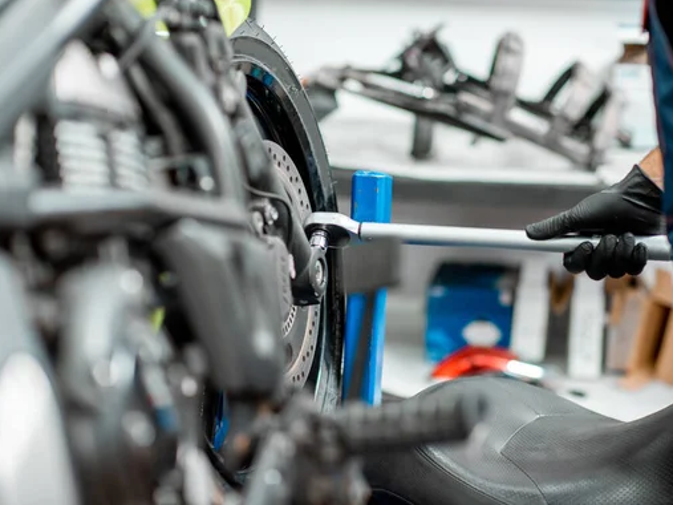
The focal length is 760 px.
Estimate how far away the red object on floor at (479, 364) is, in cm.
186.1
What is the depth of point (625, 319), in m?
1.984
